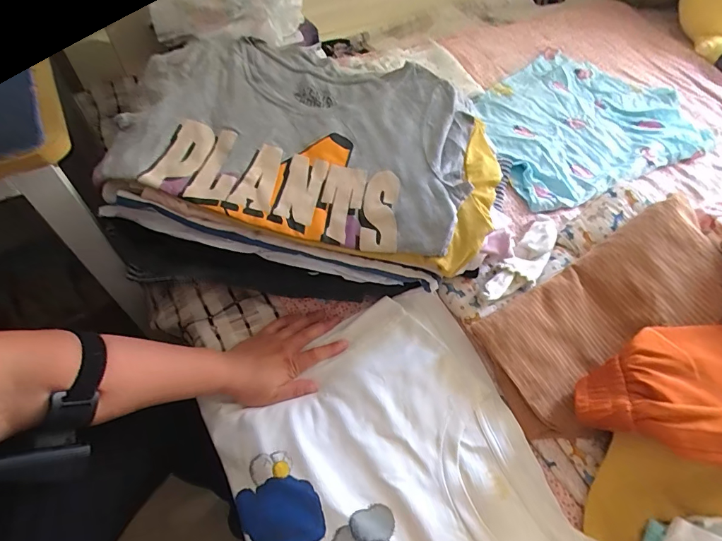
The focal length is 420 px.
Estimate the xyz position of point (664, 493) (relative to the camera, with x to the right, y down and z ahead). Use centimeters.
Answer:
(28.4, 20.8, 38.9)

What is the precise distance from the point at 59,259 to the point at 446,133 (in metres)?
0.813

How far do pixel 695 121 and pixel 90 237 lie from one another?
3.295 ft

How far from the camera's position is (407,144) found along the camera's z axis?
0.518 metres

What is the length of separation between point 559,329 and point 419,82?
1.172 feet

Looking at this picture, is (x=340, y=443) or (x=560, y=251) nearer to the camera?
(x=340, y=443)

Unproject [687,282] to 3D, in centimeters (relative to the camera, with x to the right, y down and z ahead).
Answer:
(37.3, 1.4, 47.5)

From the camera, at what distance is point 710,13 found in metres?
0.943

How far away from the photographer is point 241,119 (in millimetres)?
531

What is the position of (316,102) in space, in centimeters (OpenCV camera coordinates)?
(-5.7, -21.6, 53.2)

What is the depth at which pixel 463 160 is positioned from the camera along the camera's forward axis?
0.516m

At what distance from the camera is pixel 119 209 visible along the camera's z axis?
465 mm

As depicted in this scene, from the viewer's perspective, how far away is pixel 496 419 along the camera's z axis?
448mm

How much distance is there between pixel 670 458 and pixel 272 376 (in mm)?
412

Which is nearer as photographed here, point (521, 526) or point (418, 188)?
point (521, 526)

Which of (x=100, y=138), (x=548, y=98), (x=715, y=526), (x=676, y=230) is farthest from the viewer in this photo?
(x=548, y=98)

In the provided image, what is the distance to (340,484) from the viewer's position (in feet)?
1.378

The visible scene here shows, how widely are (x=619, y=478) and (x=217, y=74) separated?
0.638 meters

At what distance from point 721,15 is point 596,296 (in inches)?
36.29

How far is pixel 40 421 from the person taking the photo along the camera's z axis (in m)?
0.318

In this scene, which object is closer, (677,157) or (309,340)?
(309,340)

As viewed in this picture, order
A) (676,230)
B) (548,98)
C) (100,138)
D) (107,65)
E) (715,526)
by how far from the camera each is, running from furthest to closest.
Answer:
(548,98) > (100,138) > (107,65) > (676,230) > (715,526)

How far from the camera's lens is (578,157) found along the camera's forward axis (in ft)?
2.308
